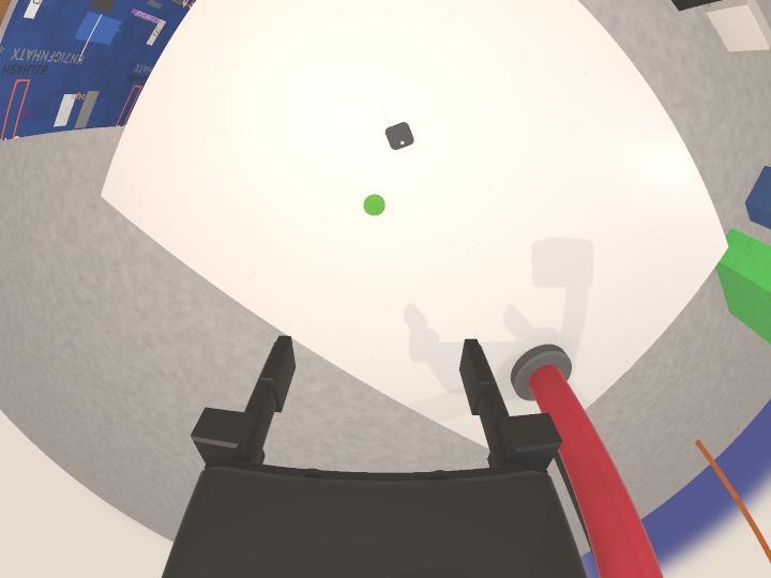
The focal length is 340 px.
**Up or down, in the image from the gripper's camera, to point the fingers at the coin at pixel (374, 204)?**
In the wrist camera image, pointing straight at the coin at pixel (374, 204) requires the gripper to move up.

**How far does the hand need to go straight ahead to be even with the coin at pixel (374, 204)?**
Moving straight along its axis, the tool tip reaches the level of the coin at pixel (374, 204) after 227 mm.

**Along the approach axis only, how far from the fingertips to the key at pixel (397, 132)?**
The remaining forward travel before the fingers are even with the key at pixel (397, 132) is 227 mm.

**From where the fingers are now, what move reaches point (451, 214)? Give all three directions.**
To bring the fingertips to point (451, 214), the gripper must move 76 mm right, 10 mm up and 228 mm forward.

